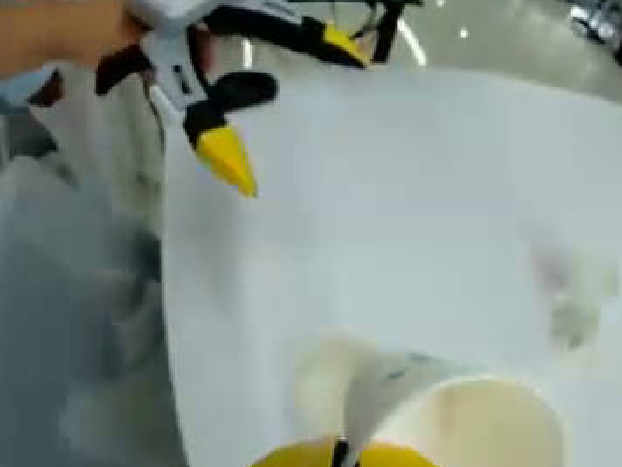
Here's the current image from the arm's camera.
Can you tell how far the point at 521,172 is from the camera?
A: 13 inches
B: 19 inches
=> B
I'd like the distance from the camera to the point at 577,93.
A: 113 inches
B: 234 inches
C: 54 inches
D: 26 inches
=> D
How far back from the lens is the point at 313,142?
A: 18 inches
B: 29 inches
=> A
What's the distance to the point at 287,397 from the camera position?
A: 7 inches
B: 2 inches
C: 4 inches
D: 12 inches
=> D
